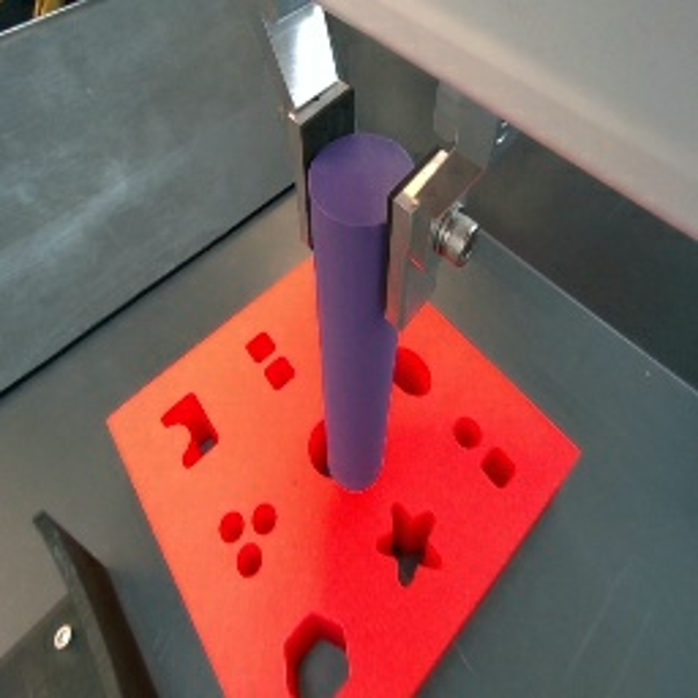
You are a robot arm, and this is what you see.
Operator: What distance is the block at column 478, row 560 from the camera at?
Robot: 24.0cm from the camera.
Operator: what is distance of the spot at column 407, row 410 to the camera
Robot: Around 28.9cm.
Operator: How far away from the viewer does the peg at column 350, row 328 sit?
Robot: Around 15.3cm.
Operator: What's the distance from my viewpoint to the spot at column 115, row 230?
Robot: Somewhere near 41.2cm.
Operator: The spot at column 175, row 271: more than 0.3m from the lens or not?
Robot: yes
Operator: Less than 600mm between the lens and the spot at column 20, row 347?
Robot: yes
